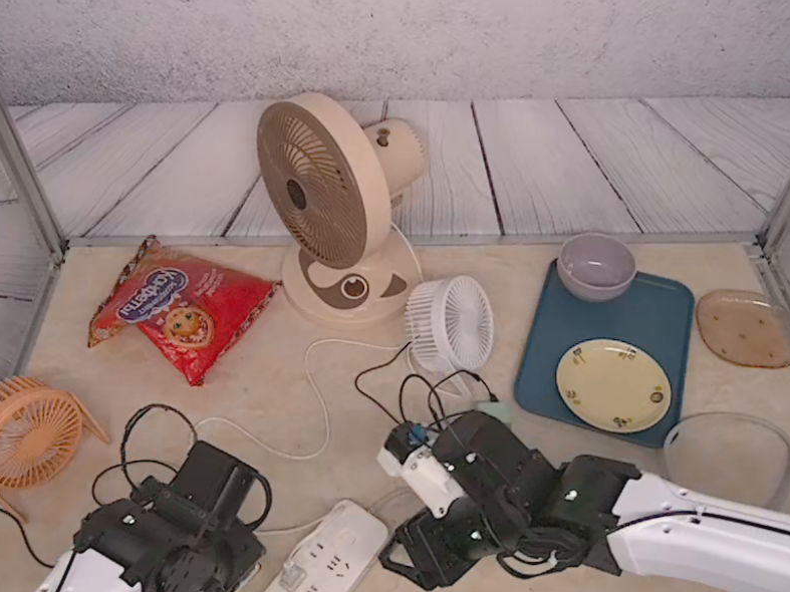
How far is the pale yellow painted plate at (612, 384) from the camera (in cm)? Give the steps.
Edges: (555, 384), (670, 384)
Real size ~ 15.6 cm
Apparent size = 670 - 555 = 115 px
Focal length ~ 760 px
Distance from the camera = focal length * real size / apparent size = 760 * 15.6 / 115 = 103.1 cm
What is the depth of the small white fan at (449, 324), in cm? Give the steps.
Edges: (407, 295), (491, 352)
Real size ~ 14.1 cm
Apparent size = sqrt((491 - 407)**2 + (352 - 295)**2) = 102 px
Distance from the camera = focal length * real size / apparent size = 760 * 14.1 / 102 = 105.1 cm
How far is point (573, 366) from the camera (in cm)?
106.0
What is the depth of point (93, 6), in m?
0.973
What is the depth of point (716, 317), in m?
1.135
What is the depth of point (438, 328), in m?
0.970
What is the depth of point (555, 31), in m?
1.004
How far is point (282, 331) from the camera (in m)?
1.122
